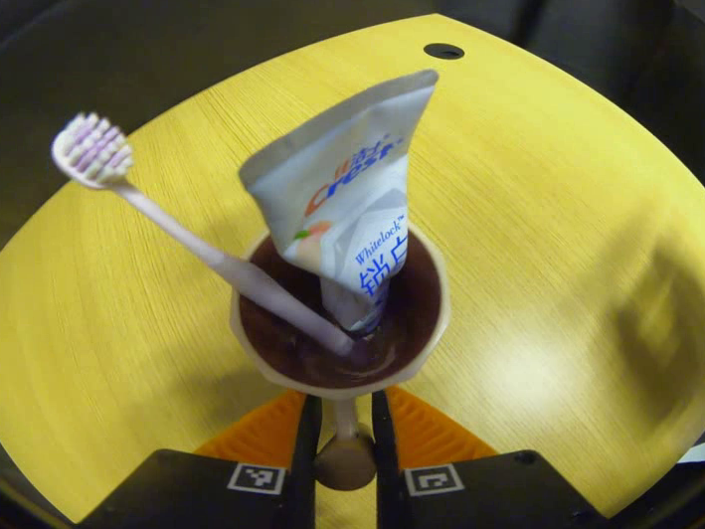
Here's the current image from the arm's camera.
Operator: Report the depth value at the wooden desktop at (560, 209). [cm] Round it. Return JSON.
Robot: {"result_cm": 23}
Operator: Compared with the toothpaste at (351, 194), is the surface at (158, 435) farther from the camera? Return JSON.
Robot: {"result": true}
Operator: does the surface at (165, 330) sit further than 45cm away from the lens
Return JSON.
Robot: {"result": false}
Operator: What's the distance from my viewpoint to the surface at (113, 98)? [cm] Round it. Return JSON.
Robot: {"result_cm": 22}
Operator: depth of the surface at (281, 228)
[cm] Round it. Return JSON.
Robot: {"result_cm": 7}
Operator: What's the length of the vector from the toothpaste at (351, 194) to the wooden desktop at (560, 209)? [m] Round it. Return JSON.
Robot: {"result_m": 0.24}
